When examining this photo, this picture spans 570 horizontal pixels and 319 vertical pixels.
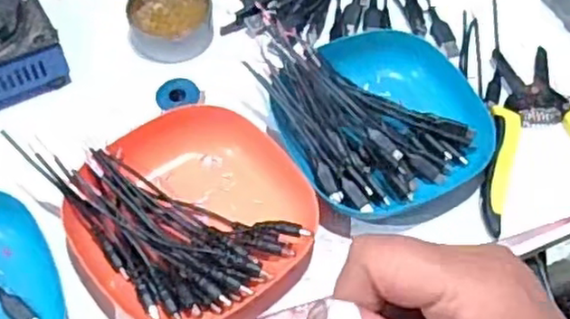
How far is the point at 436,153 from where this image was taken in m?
0.472

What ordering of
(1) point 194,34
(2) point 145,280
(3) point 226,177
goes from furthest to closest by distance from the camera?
(1) point 194,34
(3) point 226,177
(2) point 145,280

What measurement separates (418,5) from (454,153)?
0.147m

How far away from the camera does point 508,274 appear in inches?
8.80

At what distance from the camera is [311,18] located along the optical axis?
0.541m

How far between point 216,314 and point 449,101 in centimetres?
22.2

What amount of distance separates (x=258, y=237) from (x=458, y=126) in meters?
0.161

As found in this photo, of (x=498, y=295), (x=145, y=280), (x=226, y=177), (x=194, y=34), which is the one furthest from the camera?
(x=194, y=34)

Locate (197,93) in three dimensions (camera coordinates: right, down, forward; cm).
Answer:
(-6.1, -4.6, 48.3)

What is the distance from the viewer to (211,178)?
466 mm

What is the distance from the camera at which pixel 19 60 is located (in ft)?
1.578

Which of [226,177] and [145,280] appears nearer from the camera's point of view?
[145,280]

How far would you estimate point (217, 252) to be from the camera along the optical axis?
0.428 m

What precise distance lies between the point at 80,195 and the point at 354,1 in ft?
0.872

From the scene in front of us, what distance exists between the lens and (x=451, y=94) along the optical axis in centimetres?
49.3

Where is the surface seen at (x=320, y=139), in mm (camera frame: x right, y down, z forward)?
(24, -14, 468)

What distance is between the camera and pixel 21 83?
49.1 centimetres

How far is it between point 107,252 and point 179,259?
1.75 inches

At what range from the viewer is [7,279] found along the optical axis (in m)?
0.425

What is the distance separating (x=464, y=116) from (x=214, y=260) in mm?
201

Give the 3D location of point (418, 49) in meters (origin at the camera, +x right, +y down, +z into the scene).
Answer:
(0.100, -0.082, 0.512)

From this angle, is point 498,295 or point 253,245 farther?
point 253,245

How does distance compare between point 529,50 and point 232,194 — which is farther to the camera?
point 529,50
